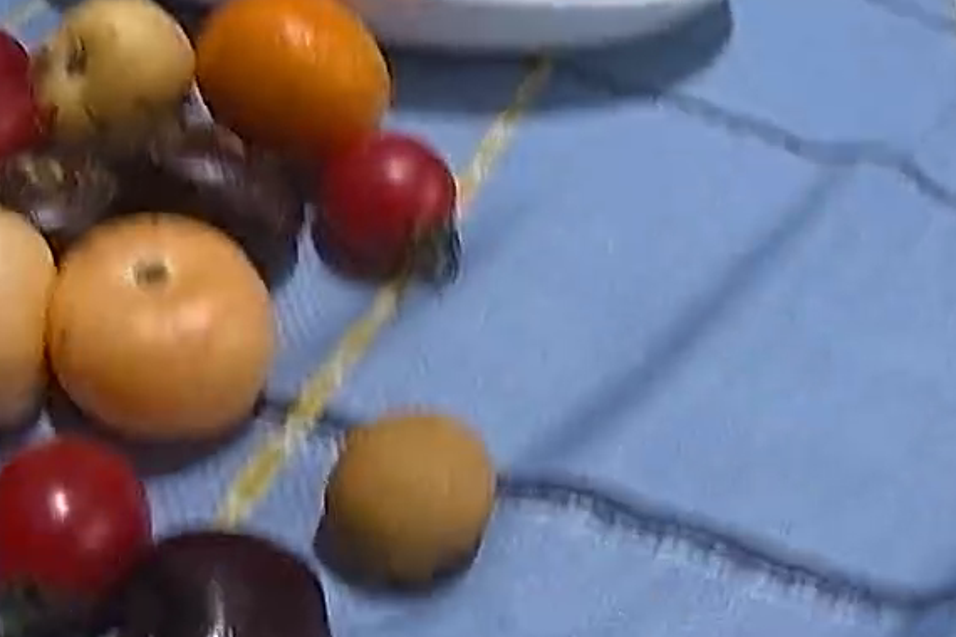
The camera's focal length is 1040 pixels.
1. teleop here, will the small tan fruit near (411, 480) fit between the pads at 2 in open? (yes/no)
yes
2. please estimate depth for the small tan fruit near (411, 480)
about 6.5 in
